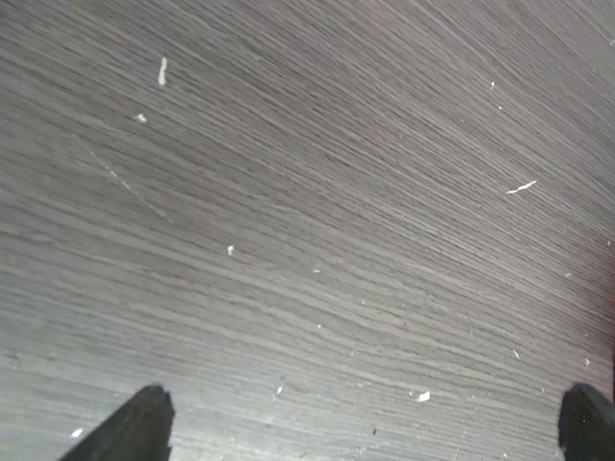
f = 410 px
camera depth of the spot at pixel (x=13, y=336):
14.9 centimetres
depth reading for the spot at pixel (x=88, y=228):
15.2 centimetres
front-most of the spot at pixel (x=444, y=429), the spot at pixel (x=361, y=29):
the spot at pixel (x=361, y=29)
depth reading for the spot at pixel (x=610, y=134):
23.8 centimetres
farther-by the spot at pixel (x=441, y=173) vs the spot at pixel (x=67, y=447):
4.1 centimetres
